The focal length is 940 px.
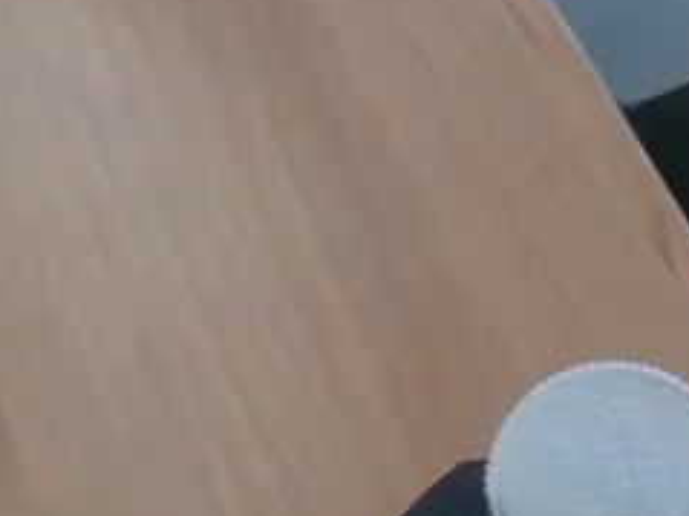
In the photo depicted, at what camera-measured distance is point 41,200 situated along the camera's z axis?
18.6 cm

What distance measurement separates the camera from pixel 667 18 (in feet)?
4.037

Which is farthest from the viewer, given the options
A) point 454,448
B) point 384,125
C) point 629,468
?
point 384,125

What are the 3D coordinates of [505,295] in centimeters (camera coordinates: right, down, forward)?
(2.8, 0.6, 16.2)

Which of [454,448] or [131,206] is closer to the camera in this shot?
[454,448]

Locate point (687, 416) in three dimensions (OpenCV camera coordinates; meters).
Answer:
(0.033, 0.015, 0.086)

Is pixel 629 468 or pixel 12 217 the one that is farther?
pixel 12 217

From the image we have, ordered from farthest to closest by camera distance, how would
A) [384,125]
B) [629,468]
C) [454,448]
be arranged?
1. [384,125]
2. [454,448]
3. [629,468]

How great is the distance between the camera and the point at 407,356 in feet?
0.531

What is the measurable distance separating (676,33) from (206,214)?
3.871 feet

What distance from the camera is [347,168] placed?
175 mm

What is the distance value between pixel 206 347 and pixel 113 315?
0.018m

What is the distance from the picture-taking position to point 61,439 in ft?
0.559

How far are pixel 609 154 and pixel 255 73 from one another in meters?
0.069

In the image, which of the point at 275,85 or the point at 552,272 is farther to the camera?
the point at 275,85

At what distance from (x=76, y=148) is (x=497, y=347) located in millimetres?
88

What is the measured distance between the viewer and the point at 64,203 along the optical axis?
18.5 centimetres

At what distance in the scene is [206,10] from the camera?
0.192 m

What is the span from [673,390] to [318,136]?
0.343 feet

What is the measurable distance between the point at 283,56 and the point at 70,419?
0.077 m

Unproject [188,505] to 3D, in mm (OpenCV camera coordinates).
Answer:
(-26, 42, 162)

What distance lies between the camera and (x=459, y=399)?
0.517ft

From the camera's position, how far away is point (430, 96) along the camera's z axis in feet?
0.579
